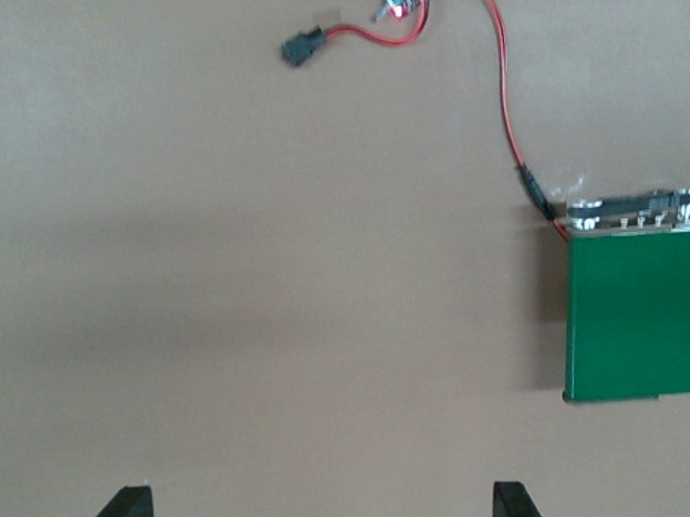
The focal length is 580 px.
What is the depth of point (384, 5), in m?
0.480
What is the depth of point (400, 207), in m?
0.529
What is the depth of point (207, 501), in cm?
60.9
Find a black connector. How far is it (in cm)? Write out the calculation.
Location: (301, 46)
Edges: (286, 60), (320, 29)
Size in pixels = sqrt((320 - 286)^2 + (60 - 29)^2) = 46 px
Actual size ≈ 3.8 cm
Depth = focal length * actual size / size in pixels = 580 * 3.8 / 46 = 47.9 cm
